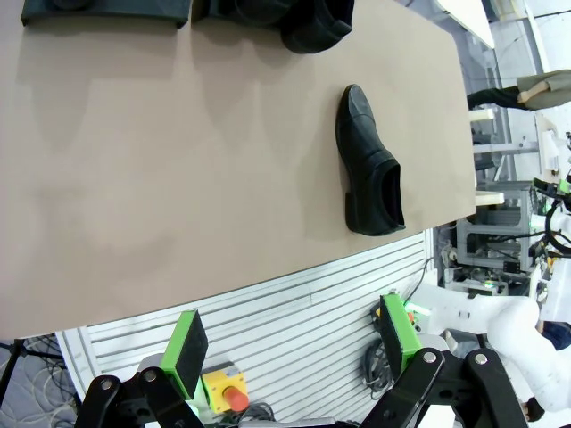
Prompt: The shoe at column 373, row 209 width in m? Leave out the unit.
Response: 0.090

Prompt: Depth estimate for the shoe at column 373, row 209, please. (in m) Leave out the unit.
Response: 0.527

